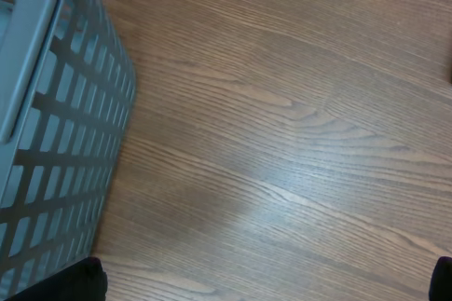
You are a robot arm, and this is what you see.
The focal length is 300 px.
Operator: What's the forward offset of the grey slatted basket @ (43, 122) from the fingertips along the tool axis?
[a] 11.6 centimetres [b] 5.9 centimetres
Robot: [a]
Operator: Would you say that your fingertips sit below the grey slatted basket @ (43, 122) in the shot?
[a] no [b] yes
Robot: [b]
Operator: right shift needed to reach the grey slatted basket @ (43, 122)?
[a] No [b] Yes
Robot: [a]
